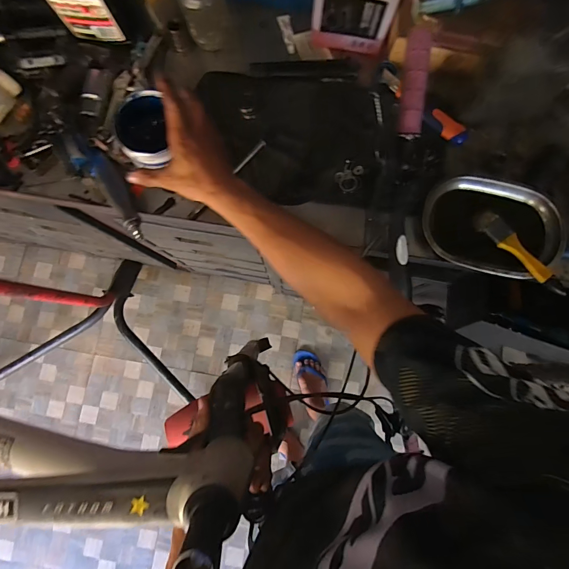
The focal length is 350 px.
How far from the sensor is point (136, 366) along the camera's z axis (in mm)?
1369

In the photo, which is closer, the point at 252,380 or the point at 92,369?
the point at 252,380

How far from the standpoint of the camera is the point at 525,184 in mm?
569

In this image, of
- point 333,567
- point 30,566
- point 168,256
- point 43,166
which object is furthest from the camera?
point 30,566

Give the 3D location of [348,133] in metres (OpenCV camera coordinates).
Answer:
(0.110, -0.261, 0.604)

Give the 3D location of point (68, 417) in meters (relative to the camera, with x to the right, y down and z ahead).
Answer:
(-0.828, 0.508, 1.347)

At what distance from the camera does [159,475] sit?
1.073 feet

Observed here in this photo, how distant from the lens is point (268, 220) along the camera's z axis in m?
0.42

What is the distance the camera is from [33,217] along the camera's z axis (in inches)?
34.46

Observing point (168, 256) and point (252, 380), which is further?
point (168, 256)

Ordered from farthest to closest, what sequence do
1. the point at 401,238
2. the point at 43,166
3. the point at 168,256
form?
the point at 168,256 → the point at 43,166 → the point at 401,238

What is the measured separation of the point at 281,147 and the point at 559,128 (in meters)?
0.47

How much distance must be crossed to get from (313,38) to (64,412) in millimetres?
1501

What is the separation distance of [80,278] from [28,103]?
0.92 meters

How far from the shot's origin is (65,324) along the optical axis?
1419 millimetres

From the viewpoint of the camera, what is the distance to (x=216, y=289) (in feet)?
4.67

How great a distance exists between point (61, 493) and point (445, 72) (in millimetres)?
771

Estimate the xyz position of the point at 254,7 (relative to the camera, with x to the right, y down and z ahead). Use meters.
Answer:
(-0.051, -0.470, 0.597)

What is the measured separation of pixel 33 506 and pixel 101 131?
546 millimetres

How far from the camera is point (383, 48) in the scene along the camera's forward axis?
59.8 centimetres

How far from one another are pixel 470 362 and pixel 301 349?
1.13 metres

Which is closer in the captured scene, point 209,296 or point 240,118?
point 240,118

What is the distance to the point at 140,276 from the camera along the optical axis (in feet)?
4.65
